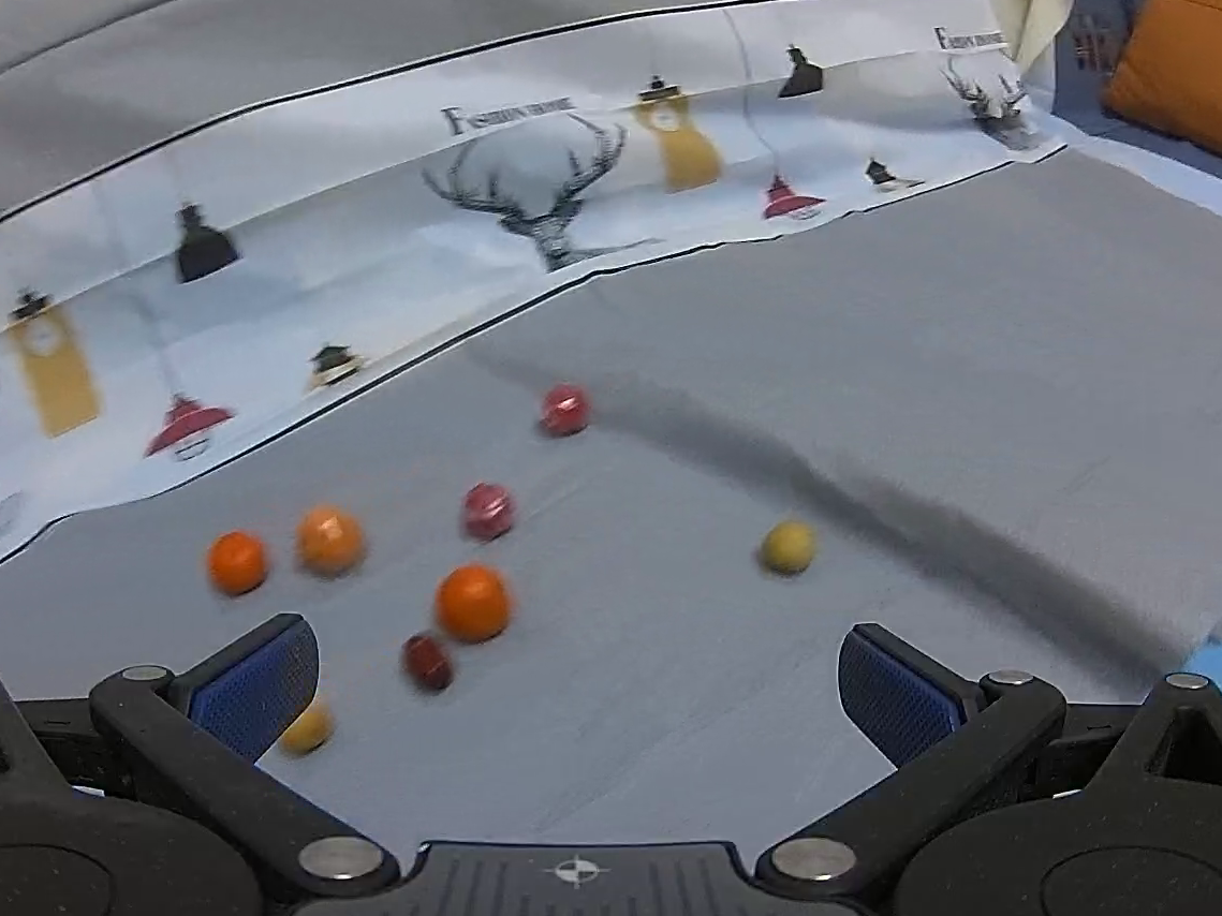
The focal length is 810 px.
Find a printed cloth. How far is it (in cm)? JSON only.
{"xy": [52, 363], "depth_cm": 58.4}
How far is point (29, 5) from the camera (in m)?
0.499
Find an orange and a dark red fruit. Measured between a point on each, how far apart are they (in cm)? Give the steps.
Orange: at (470, 601), depth ≈ 38.5 cm
Dark red fruit: at (427, 660), depth ≈ 37.3 cm
Difference in the image plane ≈ 3.4 cm
Depth difference = 38.5 − 37.3 = 1.2 cm
Total distance = √(difference in the image plane² + depth difference²) = √(3.4² + 1.2²) = 3.6 cm
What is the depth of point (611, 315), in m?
0.626
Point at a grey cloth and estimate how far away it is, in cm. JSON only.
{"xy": [963, 363], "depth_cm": 51.0}
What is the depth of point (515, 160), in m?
0.681
